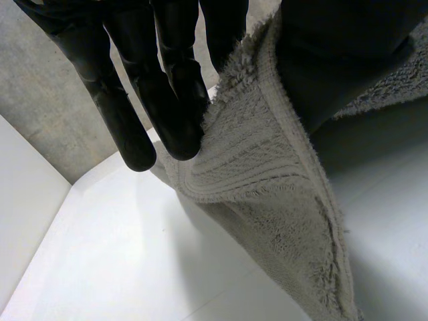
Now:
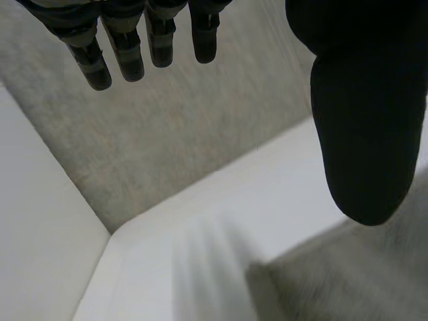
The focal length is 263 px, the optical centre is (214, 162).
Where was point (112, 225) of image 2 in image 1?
[72, 176]
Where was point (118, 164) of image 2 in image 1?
[69, 117]
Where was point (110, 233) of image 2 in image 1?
[71, 184]
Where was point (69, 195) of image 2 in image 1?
[21, 149]
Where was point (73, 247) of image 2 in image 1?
[32, 194]
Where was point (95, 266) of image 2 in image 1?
[57, 211]
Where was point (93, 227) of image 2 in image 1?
[52, 178]
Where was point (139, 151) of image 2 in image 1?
[88, 102]
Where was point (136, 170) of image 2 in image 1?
[88, 121]
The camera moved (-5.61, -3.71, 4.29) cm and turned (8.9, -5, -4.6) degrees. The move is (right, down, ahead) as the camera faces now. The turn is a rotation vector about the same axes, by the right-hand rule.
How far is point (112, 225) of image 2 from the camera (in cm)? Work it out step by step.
Match in image 1: (72, 176)
Lens distortion: small
With the camera's turn undone = (72, 176) rotated by (-8.9, 5, 4.6) degrees = (96, 206)
Shift in y = 206 - 225 = -19 px
Pixels from centre = 206 - 162 = 44 px
Depth = (focal length · move down - pixels from centre · move ahead) / shift = (263 · (-3.71) - 44 · 4.29) / (-19) = (-975.73 - 188.76) / (-19) = -1164.49 / (-19) = 61.3 cm
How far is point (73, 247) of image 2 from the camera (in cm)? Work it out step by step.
Match in image 1: (32, 194)
Lens distortion: small
With the camera's turn undone = (32, 194) rotated by (-8.9, 5, 4.6) degrees = (56, 220)
Shift in y = 220 - 247 = -27 px
Pixels from centre = 220 - 162 = 58 px
Depth = (focal length · move down - pixels from centre · move ahead) / shift = (263 · (-3.71) - 58 · 4.29) / (-27) = (-975.73 - 248.82) / (-27) = -1224.55 / (-27) = 45.4 cm
